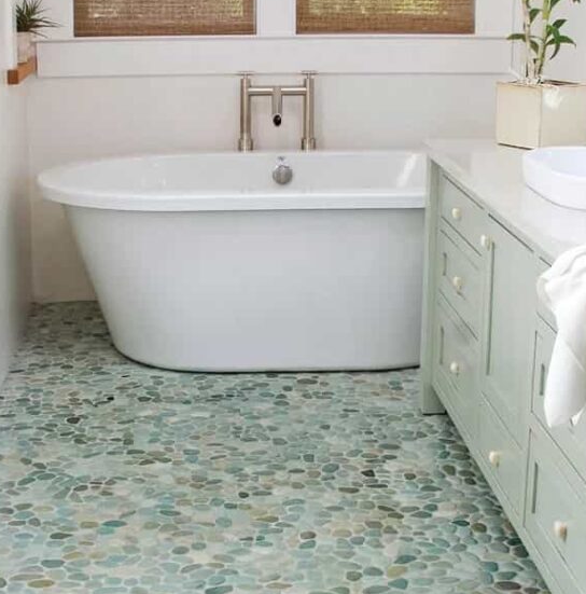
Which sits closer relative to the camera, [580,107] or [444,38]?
[580,107]

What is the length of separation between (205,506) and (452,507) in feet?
2.00

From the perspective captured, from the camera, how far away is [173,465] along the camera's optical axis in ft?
11.3

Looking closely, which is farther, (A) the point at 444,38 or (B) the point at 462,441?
(A) the point at 444,38

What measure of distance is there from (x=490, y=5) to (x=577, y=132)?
147 cm

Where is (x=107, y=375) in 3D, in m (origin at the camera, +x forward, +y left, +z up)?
(4.20, 0.60, -0.25)

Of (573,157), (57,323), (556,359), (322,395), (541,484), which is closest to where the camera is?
(556,359)

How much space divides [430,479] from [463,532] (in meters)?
0.33

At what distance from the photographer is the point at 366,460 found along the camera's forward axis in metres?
3.50

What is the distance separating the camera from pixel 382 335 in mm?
4278

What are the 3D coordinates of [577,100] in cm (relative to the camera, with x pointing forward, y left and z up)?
(363, -79, 54)

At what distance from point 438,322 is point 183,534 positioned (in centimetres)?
108

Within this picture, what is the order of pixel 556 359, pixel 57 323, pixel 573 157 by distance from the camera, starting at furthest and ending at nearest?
pixel 57 323, pixel 573 157, pixel 556 359

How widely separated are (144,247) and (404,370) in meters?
0.96

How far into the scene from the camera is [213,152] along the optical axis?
4895 mm

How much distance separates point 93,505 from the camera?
10.5ft

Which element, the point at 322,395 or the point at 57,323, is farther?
the point at 57,323

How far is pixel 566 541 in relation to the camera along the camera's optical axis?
247cm

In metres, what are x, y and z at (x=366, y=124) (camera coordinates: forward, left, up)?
(5.07, -0.29, 0.67)

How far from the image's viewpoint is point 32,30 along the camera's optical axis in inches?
184

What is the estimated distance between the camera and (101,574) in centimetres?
284

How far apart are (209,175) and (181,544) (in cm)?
214

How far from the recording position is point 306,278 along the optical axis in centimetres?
418
